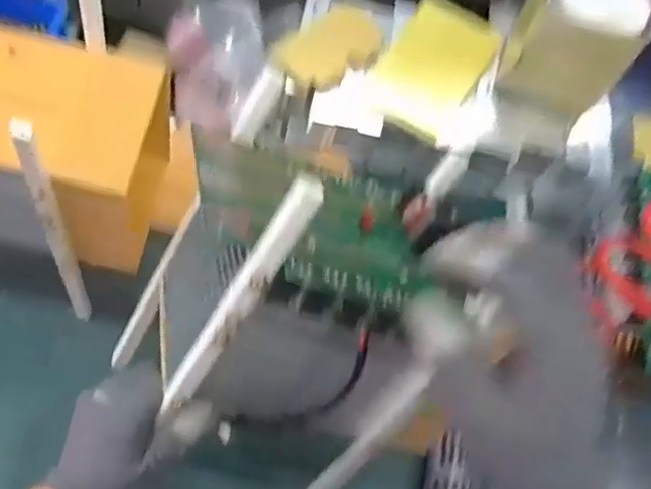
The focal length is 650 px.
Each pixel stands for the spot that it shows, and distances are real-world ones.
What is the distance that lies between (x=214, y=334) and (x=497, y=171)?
0.486 m

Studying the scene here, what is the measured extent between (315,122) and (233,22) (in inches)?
5.46

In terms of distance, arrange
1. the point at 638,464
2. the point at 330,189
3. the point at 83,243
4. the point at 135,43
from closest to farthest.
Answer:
1. the point at 330,189
2. the point at 83,243
3. the point at 638,464
4. the point at 135,43

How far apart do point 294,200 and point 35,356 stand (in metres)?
0.397

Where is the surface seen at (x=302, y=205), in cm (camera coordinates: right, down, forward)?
(-1.2, -1.9, 32.7)

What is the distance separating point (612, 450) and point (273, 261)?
20.47 inches

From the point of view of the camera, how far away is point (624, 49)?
0.700 metres

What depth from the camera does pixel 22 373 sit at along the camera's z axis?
58.4 cm

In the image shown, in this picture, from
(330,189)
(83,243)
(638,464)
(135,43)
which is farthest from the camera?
(135,43)

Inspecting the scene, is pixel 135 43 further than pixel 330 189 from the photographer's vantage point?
Yes

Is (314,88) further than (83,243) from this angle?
Yes

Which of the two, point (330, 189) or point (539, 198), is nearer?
point (330, 189)

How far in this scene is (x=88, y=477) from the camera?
1.308 feet

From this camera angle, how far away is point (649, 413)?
0.706m

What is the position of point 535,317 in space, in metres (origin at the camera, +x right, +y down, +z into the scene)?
(0.245, 0.089, 0.808)

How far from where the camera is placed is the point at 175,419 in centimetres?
40.3

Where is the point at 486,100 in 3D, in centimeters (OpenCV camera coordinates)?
(17.2, -15.6, 75.9)

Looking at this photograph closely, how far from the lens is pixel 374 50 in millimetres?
754

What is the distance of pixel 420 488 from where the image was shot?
60.0 cm

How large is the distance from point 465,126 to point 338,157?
0.456 ft

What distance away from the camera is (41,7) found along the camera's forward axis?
0.679 m

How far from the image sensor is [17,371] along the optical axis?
0.585m

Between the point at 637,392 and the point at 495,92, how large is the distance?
1.154 feet
